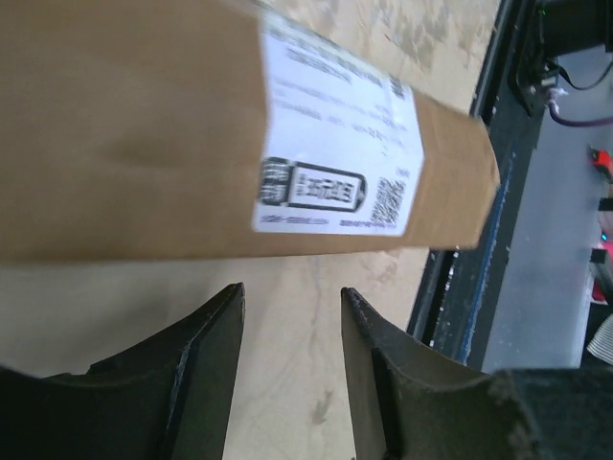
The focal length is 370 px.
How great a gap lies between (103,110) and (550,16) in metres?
0.520

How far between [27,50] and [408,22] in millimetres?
277

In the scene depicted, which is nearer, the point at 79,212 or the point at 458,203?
the point at 79,212

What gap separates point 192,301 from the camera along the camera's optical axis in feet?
0.569

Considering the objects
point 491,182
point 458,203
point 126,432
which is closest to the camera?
point 126,432

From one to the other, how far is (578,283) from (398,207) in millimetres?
708

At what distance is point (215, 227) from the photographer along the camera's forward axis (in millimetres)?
97

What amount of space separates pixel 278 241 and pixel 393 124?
63 mm

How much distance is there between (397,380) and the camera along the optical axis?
0.204ft

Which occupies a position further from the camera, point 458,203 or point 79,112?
point 458,203

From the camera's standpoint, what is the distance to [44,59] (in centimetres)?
6.8

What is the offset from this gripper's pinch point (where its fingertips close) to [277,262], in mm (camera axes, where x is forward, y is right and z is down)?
(58, -11, -8)

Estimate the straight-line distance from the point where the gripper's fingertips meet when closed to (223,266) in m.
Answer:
0.051

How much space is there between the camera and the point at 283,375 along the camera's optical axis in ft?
0.703

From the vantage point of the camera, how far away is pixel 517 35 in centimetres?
41.8

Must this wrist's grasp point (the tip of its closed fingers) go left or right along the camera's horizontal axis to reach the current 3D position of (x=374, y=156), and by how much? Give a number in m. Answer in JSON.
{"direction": "right", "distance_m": 0.029}

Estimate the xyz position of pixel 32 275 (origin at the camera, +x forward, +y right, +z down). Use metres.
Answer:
(0.131, -0.099, 0.015)

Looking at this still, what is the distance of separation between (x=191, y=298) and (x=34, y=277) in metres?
0.061

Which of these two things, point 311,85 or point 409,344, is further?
point 311,85

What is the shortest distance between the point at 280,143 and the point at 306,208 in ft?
0.071

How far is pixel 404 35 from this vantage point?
0.912 feet

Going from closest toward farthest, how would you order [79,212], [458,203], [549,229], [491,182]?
[79,212] → [458,203] → [491,182] → [549,229]

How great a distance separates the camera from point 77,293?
0.462 ft

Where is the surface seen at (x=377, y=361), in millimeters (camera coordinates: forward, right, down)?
(78, 14, 27)

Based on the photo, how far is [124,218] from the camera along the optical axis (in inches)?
3.23

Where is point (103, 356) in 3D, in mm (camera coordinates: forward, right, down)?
(148, -84, 49)

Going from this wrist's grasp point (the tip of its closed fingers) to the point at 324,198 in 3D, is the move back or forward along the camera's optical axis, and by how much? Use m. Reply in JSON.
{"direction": "back", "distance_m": 0.031}
